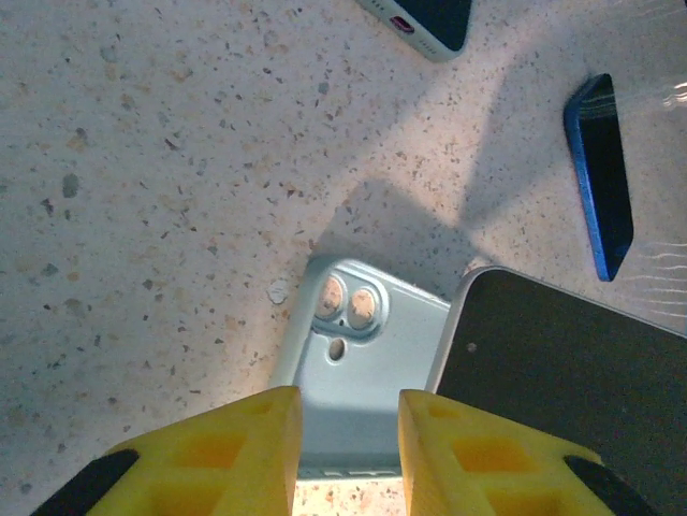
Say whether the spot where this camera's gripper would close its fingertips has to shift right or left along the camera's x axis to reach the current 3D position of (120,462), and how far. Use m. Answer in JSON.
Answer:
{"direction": "left", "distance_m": 0.034}

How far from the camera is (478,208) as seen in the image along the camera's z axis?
21.0 centimetres

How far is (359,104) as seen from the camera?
15.5 cm

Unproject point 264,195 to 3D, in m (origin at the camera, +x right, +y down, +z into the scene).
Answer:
(-0.025, -0.019, 0.130)

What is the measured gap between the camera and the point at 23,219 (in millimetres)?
91

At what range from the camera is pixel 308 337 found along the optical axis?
144 millimetres

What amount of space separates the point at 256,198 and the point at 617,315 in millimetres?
126

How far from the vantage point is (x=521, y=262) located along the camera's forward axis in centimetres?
24.1

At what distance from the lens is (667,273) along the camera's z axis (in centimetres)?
47.5

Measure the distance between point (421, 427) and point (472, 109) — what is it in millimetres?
175

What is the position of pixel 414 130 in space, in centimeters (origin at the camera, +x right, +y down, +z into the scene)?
(3.0, -5.3, 17.6)

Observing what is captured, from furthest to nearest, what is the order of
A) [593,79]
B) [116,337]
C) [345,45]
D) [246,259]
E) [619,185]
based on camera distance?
1. [619,185]
2. [593,79]
3. [345,45]
4. [246,259]
5. [116,337]

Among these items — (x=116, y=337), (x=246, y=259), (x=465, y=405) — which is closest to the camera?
(x=465, y=405)

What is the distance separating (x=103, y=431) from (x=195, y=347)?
1.15 inches

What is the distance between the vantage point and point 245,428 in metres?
0.070

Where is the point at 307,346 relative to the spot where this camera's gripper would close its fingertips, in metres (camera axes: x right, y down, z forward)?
(-0.014, -0.004, 0.050)

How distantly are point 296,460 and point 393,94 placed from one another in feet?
0.451

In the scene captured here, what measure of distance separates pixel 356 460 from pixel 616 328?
0.341ft

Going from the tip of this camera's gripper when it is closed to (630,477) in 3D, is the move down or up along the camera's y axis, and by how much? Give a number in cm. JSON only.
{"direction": "down", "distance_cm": 4.0}

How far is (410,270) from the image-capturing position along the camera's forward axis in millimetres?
178

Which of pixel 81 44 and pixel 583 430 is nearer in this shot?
pixel 81 44

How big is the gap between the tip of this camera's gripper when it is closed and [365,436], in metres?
0.078

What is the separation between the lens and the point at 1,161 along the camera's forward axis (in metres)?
0.089

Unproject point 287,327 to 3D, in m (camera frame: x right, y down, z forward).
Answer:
(-0.018, 0.023, 0.137)

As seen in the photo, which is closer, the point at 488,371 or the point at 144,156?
the point at 144,156

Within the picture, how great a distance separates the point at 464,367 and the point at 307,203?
0.072 metres

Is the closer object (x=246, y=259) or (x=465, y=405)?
(x=465, y=405)
